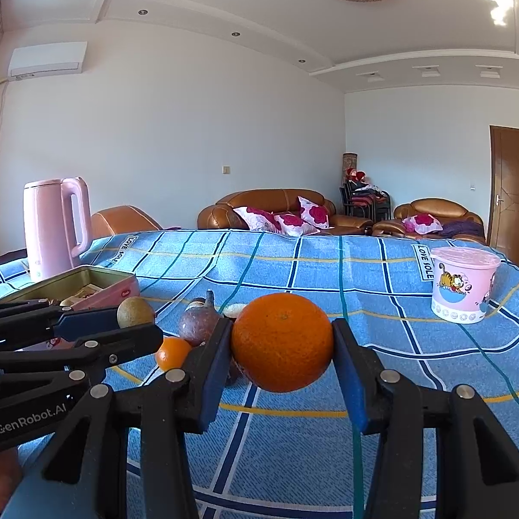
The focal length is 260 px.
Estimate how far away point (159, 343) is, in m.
0.14
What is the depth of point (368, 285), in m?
0.40
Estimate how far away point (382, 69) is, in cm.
296.6
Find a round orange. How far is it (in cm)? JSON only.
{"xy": [173, 351], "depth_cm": 20.1}
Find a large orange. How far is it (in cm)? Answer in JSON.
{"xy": [282, 339], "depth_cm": 9.9}
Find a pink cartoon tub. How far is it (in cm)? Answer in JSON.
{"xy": [464, 271], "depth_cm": 25.9}
